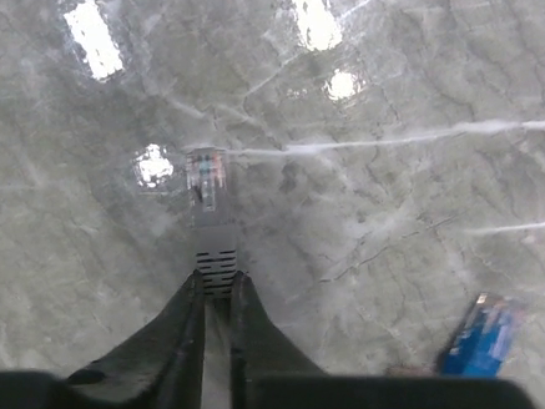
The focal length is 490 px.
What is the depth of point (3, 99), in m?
0.147
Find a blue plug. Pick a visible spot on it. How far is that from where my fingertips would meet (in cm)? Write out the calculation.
Where the fingertips would meet: at (218, 286), depth ≈ 14.9 cm
Blue plug: at (480, 334), depth ≈ 14.6 cm
Ahead = object depth − fingertip depth = 14.6 − 14.9 = -0.3 cm
Right of the fingertips ≈ 7.8 cm
Down from the fingertips ≈ 1.4 cm
Distance = √(ahead² + right² + down²) = √((-0.3)² + 7.8² + 1.4²) = 7.9 cm
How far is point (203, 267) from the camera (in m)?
0.151
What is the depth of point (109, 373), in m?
0.075
